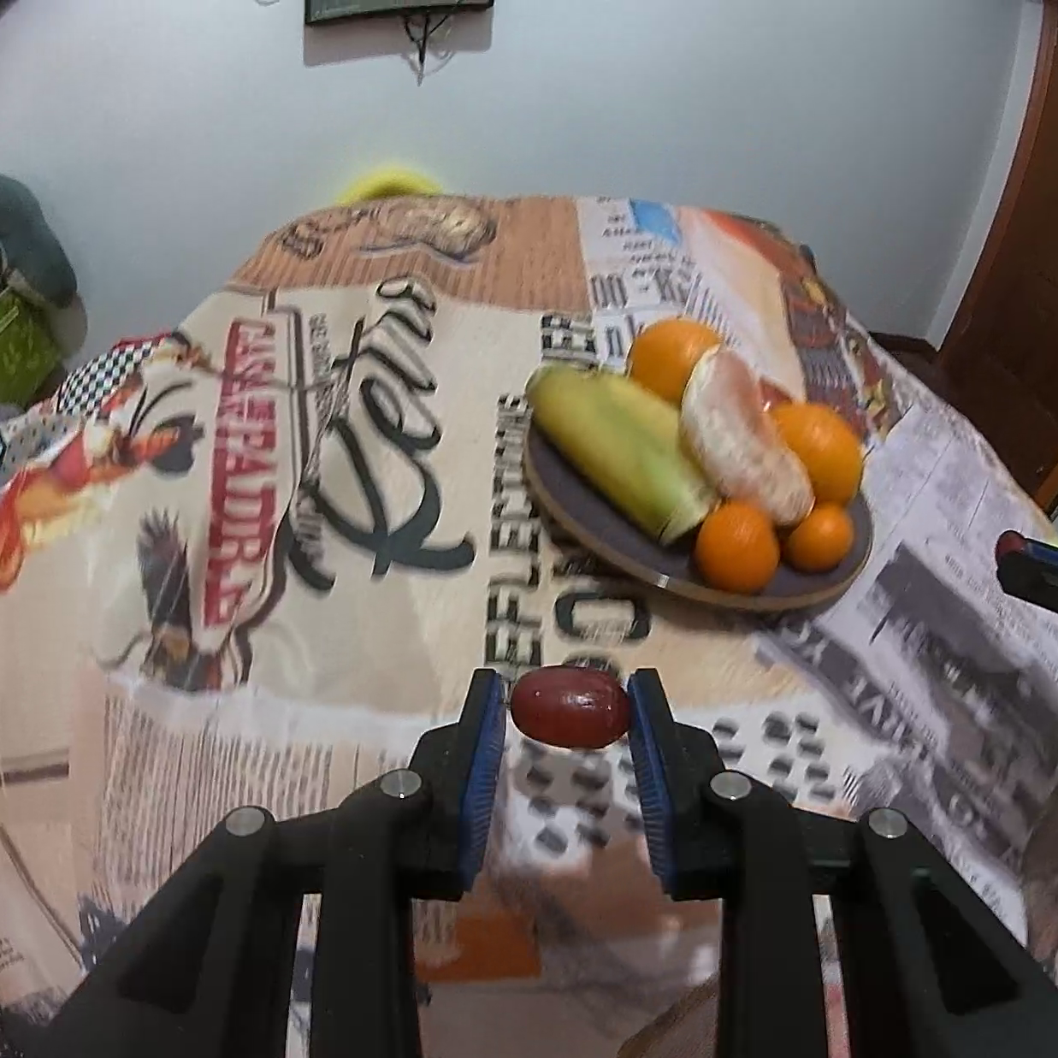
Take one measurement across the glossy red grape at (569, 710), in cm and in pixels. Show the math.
Real span: about 1.9 cm
Opposite edges: (569, 666), (569, 748)
Span in pixels = 748 - 666 = 82 px
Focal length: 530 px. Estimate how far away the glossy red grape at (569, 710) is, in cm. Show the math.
Depth = focal length * real span / span in pixels = 530 * 1.9 / 82 = 12.3 cm
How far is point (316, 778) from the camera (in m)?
0.154
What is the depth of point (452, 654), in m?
0.203
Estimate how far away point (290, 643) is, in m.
0.186
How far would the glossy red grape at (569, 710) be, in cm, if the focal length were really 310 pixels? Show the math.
Depth = focal length * real span / span in pixels = 310 * 1.9 / 82 = 7.2 cm
